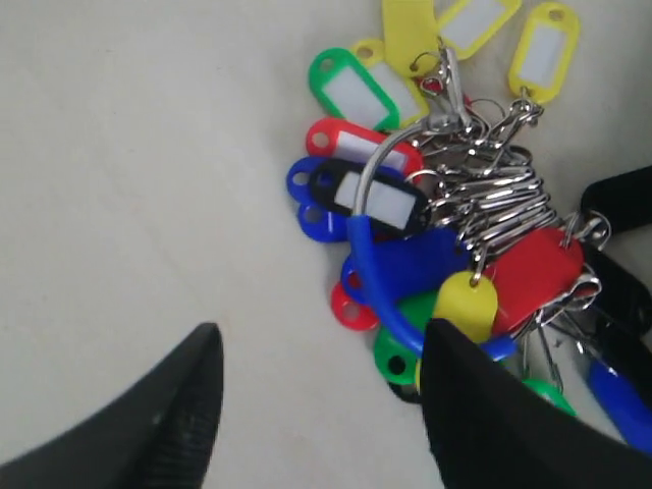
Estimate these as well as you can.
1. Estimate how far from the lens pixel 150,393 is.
About 81 millimeters.
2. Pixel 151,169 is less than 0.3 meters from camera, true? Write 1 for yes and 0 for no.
1
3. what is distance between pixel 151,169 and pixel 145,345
About 69 millimeters.
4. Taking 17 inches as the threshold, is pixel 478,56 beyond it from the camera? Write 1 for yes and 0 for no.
0
